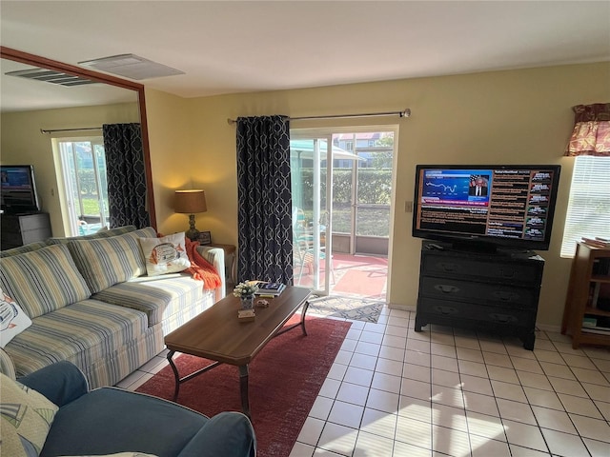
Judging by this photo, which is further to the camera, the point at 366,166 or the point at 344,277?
the point at 366,166

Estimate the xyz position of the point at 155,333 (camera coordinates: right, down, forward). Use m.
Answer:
(-1.16, 0.82, 2.41)

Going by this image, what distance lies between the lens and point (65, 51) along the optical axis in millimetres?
2279

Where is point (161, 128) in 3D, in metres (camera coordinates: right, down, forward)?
(-1.61, -1.13, 3.47)

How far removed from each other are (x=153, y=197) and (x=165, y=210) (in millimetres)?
233

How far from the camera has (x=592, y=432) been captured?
5.82 ft

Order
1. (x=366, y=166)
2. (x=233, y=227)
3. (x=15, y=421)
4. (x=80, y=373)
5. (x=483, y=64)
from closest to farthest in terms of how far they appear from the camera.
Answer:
(x=15, y=421) → (x=80, y=373) → (x=483, y=64) → (x=233, y=227) → (x=366, y=166)

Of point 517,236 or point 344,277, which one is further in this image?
point 344,277

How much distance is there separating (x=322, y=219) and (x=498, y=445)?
250 cm

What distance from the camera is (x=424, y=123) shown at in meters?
2.99

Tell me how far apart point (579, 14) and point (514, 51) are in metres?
0.56

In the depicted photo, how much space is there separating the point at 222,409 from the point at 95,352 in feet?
2.83

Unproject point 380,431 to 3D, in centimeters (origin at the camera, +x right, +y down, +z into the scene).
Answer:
(44, 117, 178)

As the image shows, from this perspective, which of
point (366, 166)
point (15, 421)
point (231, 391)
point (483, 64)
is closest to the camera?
point (15, 421)

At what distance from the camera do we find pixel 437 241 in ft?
9.95

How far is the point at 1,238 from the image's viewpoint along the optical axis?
231 cm

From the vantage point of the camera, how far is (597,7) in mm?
1656

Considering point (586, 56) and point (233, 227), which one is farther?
point (233, 227)

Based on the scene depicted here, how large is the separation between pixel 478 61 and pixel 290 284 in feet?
9.13

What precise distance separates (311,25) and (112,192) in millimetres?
2411

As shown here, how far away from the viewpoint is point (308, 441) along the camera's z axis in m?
1.71

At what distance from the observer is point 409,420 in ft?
6.12

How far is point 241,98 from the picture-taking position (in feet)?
11.8
